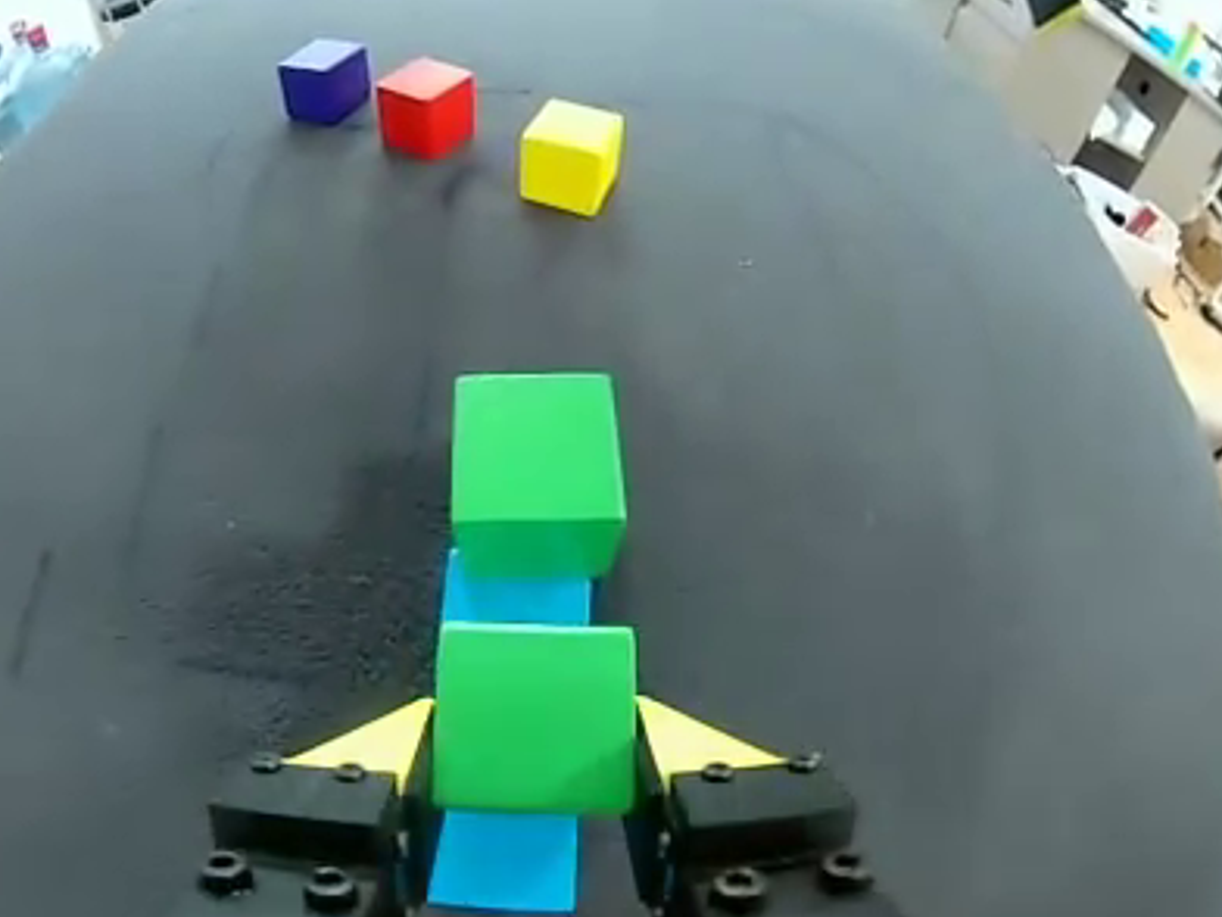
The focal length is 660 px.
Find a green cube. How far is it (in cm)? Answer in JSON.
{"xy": [540, 491], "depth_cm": 11.3}
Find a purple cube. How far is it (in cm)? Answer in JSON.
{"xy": [325, 79], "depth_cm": 24.5}
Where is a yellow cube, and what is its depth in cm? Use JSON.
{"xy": [568, 141], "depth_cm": 21.2}
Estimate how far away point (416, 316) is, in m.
0.209
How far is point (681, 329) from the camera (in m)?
0.211
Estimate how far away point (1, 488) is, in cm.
17.1
